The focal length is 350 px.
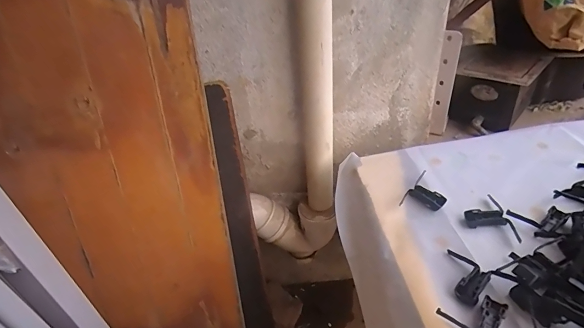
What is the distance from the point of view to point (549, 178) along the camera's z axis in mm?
495

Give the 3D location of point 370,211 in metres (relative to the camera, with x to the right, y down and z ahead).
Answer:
(0.107, 0.066, 0.477)

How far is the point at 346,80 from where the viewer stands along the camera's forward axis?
1.904 ft

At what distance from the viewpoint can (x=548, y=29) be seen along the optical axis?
1.847ft

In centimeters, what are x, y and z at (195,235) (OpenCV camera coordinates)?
(-16.7, 12.4, 60.2)

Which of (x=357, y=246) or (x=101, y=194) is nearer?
(x=357, y=246)

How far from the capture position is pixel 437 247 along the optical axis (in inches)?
16.14

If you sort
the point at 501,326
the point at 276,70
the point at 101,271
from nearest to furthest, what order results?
the point at 501,326, the point at 276,70, the point at 101,271

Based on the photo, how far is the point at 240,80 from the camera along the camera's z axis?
1.901 feet

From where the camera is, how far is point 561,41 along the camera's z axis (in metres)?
0.555

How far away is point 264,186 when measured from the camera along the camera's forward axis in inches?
28.44

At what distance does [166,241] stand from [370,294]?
1.213 feet

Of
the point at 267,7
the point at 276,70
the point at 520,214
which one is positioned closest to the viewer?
the point at 520,214

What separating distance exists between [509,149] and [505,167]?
0.158ft

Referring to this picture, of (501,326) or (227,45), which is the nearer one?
(501,326)

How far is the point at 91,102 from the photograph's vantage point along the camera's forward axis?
20.66 inches

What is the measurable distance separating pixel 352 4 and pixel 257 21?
5.59 inches

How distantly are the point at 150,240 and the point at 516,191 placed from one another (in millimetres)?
584

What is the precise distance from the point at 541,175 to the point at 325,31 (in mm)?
371

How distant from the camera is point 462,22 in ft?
1.930

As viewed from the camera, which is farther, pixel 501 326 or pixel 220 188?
pixel 220 188

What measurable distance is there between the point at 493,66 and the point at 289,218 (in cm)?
47.8

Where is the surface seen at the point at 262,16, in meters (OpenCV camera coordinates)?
(-0.044, -0.218, 0.514)
